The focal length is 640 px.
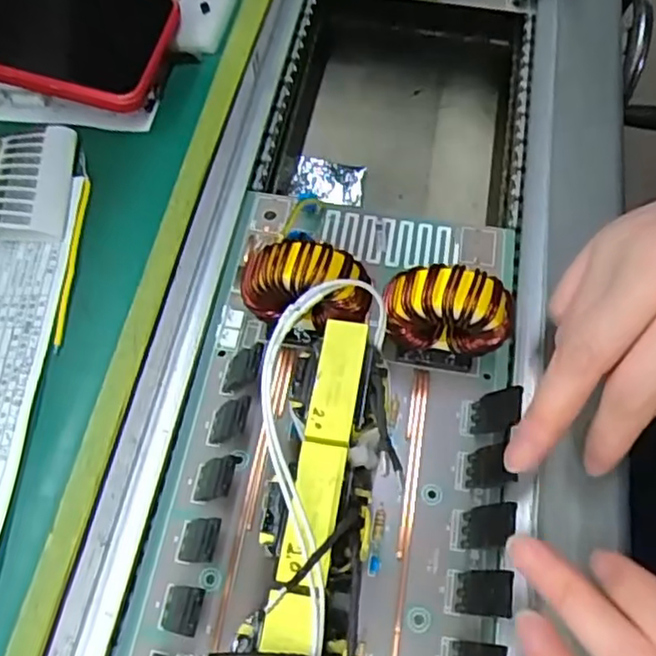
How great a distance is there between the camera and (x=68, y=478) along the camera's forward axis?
0.246 m

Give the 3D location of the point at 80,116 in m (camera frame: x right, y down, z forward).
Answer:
(-0.125, -0.107, 0.321)

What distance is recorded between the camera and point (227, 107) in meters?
0.325

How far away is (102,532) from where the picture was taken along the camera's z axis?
0.239m

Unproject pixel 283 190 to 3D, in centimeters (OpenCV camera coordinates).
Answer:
(-3.1, -9.4, 43.9)

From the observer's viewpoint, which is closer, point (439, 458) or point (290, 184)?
point (439, 458)

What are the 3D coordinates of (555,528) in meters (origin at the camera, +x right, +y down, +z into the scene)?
(0.087, 0.077, 0.245)

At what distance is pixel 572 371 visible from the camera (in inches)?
8.27

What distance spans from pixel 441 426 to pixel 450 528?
42 mm

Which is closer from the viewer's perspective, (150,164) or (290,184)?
(150,164)

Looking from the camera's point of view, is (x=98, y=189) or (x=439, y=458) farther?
(x=98, y=189)

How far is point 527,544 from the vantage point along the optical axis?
20.4 centimetres

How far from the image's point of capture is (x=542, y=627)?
188 millimetres

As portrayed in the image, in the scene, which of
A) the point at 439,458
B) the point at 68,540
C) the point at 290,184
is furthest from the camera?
the point at 290,184

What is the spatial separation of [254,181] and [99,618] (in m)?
0.210

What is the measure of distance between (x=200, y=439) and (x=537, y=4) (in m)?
0.312

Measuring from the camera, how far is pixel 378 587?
0.241 m

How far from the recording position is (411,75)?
48.6cm

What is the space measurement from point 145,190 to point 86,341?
85mm

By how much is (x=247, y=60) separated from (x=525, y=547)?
0.270m

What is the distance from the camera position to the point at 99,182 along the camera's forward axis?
313mm

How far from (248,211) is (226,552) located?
0.161 metres

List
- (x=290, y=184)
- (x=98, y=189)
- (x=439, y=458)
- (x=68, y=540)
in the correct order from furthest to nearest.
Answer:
1. (x=290, y=184)
2. (x=98, y=189)
3. (x=439, y=458)
4. (x=68, y=540)
